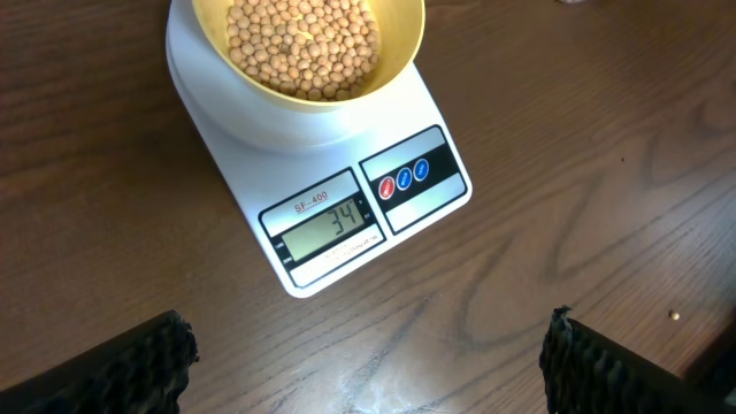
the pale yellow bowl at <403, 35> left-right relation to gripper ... Right
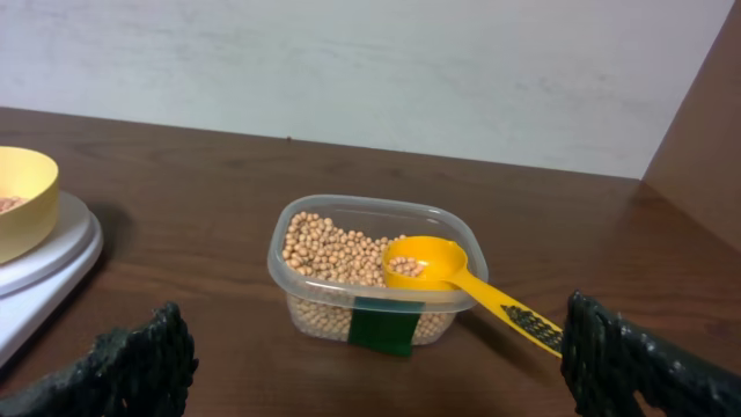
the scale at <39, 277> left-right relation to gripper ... Left
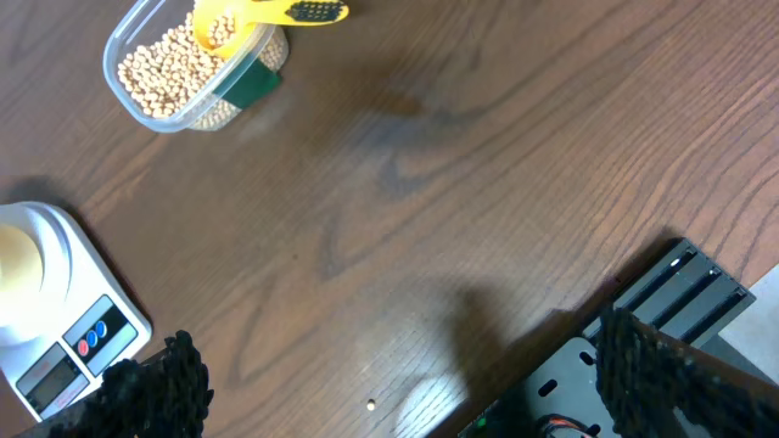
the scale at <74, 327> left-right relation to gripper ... Left
